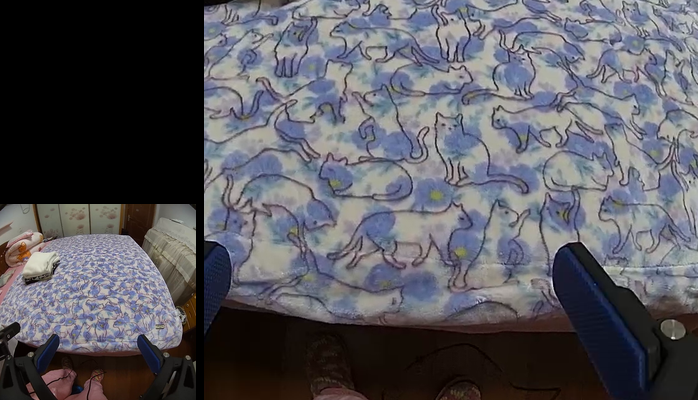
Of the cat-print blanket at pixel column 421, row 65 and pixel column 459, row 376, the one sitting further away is pixel column 459, row 376.
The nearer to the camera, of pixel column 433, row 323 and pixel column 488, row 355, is pixel column 433, row 323.
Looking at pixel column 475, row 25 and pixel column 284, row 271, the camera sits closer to pixel column 284, row 271.
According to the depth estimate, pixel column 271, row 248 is 41.0 centimeters from the camera.
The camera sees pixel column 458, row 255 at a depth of 43.5 centimeters.
